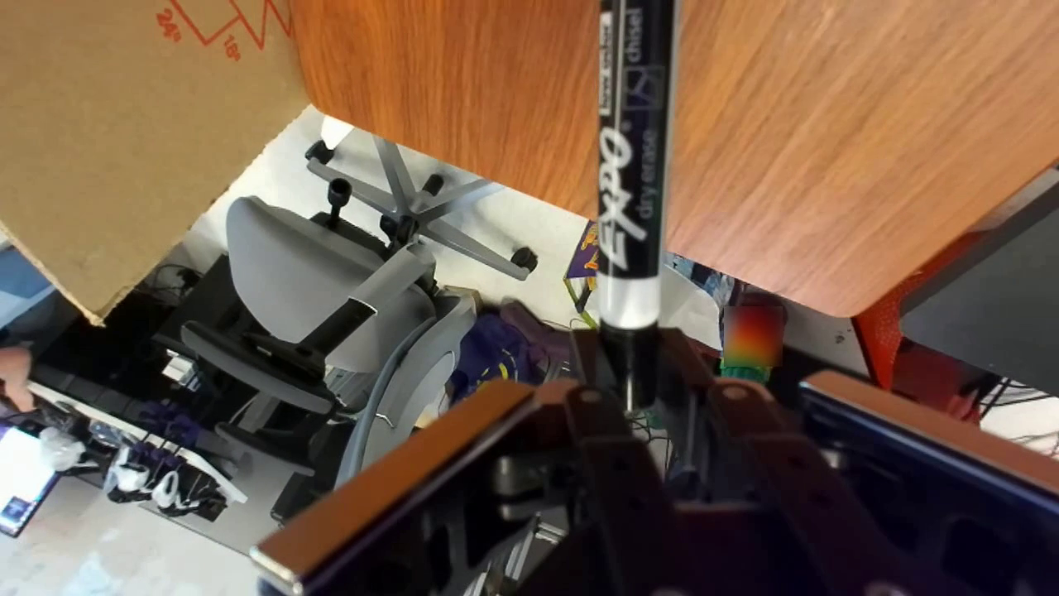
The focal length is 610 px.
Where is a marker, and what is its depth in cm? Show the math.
Location: (634, 241)
Endpoints: (599, 203), (664, 205)
Apparent span = √((664 - 599)² + (205 - 203)²) = 65 px
Actual span ≈ 1.5 cm
Depth = focal length · actual span / apparent span = 610 · 1.5 / 65 = 14.1 cm
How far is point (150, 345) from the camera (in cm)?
271.1
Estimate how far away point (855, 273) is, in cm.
31.0
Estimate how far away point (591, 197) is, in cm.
33.7
